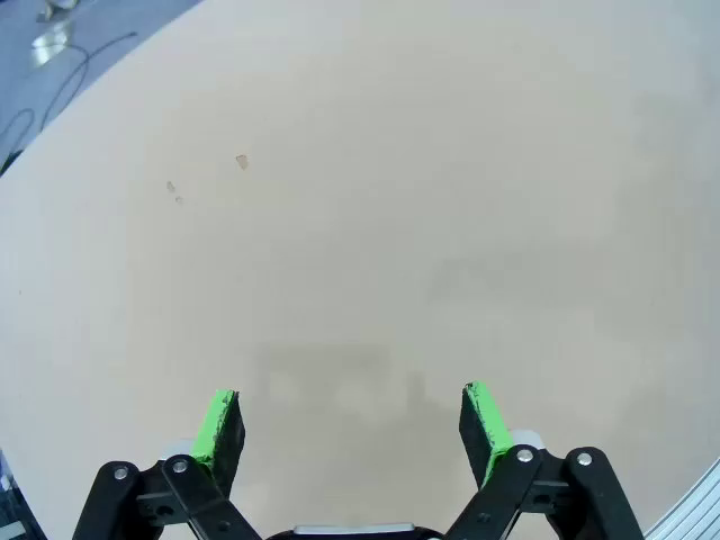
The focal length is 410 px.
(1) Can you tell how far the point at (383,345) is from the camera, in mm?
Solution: It's about 247 millimetres away.
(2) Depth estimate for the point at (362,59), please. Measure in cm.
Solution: Depth: 27.6 centimetres.
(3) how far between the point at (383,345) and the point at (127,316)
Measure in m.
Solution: It's about 0.185 metres.
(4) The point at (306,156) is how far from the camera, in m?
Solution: That's 0.269 metres.
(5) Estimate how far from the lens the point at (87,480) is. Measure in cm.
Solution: Looks like 25.4 centimetres.
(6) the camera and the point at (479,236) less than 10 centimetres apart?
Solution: no
